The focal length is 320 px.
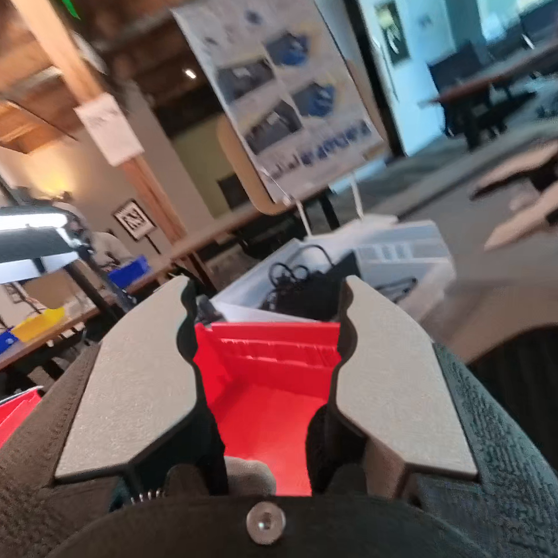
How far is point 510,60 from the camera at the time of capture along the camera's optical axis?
2379 millimetres

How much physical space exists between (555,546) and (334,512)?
0.035m

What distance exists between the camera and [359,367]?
3.20 inches

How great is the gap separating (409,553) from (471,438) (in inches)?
1.16

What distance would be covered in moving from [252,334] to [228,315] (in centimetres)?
13.1

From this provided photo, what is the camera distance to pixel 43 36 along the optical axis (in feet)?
7.666

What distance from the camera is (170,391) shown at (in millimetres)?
73

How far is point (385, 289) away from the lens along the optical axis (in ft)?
1.615

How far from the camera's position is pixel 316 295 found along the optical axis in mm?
479

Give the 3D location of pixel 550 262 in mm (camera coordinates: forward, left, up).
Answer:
(399, -326, 17)

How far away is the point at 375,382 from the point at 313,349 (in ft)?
0.823

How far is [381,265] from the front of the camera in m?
0.499

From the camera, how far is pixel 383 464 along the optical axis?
62 mm

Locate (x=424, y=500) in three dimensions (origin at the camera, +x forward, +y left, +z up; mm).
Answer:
(54, -25, -39)

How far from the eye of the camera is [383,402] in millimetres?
72

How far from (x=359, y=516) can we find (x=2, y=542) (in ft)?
0.185

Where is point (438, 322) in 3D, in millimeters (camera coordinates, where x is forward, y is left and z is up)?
(392, -193, -55)
